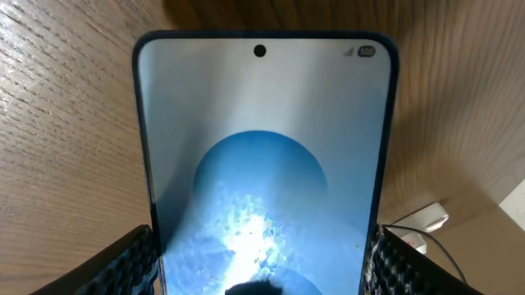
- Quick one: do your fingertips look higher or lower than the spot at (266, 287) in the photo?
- higher
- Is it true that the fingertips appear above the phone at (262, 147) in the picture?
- no
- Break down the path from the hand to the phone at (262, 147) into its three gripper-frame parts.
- right: 0.1 cm / up: 3.8 cm / back: 0.2 cm
